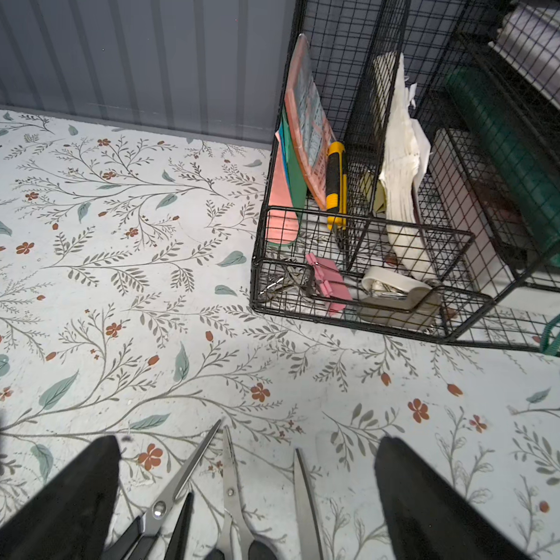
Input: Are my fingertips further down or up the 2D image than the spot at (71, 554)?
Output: Up
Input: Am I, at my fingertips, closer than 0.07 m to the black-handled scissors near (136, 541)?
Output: Nope
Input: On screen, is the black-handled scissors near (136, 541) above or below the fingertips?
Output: Below
